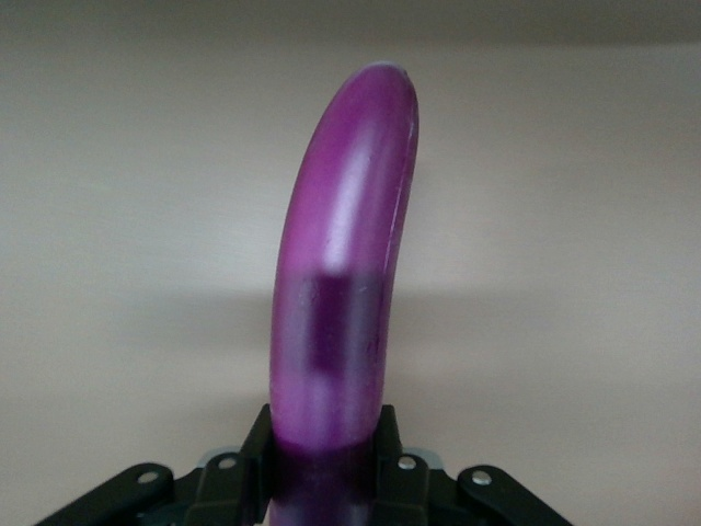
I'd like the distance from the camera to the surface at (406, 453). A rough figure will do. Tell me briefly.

12 centimetres or so.

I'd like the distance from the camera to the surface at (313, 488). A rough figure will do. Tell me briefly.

13 centimetres or so.

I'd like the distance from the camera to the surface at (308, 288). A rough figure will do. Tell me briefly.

13 centimetres or so.

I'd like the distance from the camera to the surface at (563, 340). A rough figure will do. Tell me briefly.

24 centimetres or so.

